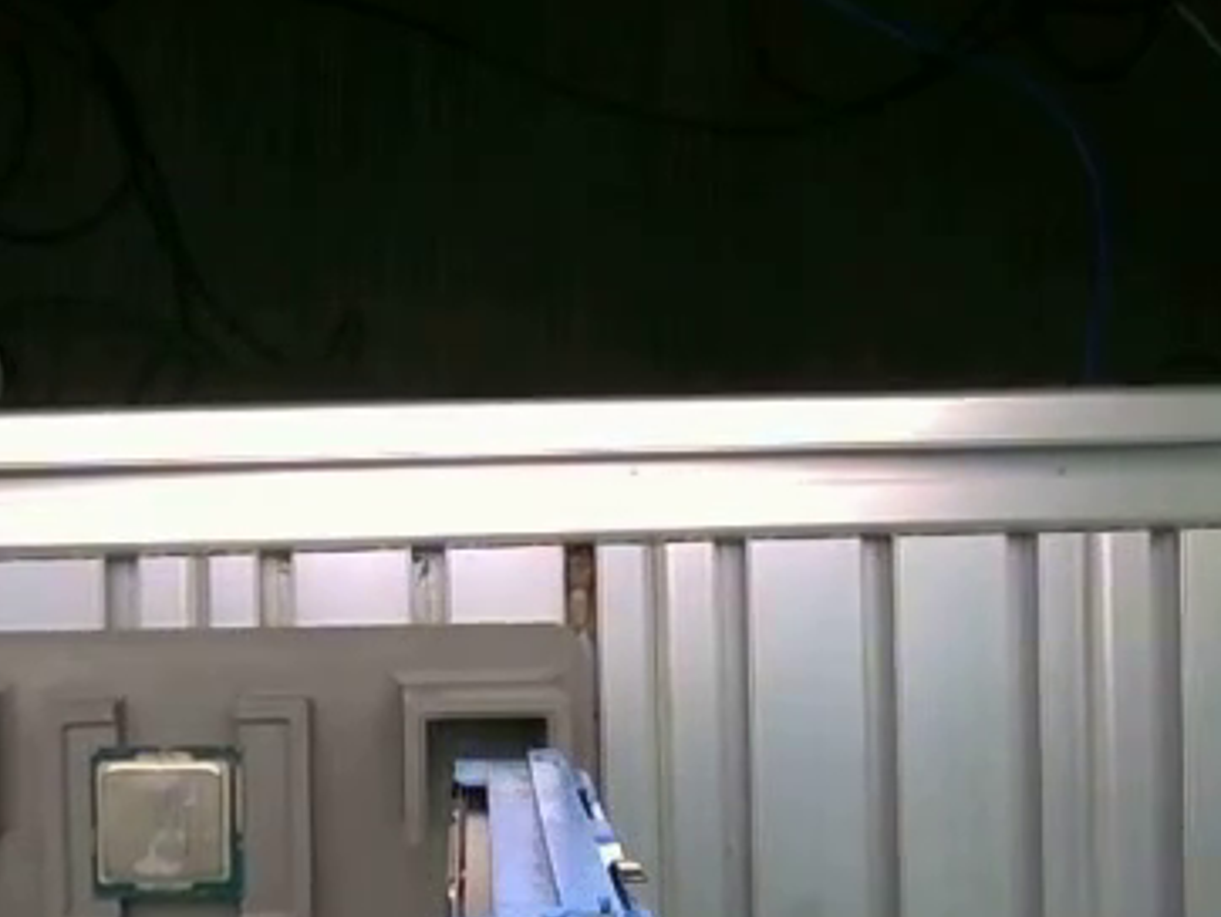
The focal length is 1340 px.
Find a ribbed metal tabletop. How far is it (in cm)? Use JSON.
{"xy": [1087, 841], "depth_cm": 36.2}
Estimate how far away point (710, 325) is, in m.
1.20
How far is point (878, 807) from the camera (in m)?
0.36
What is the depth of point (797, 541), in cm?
35.7
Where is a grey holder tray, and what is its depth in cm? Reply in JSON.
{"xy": [349, 686], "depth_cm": 34.0}
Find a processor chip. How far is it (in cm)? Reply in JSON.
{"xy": [166, 824], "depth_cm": 32.7}
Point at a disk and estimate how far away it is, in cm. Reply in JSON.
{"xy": [548, 874], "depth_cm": 17.1}
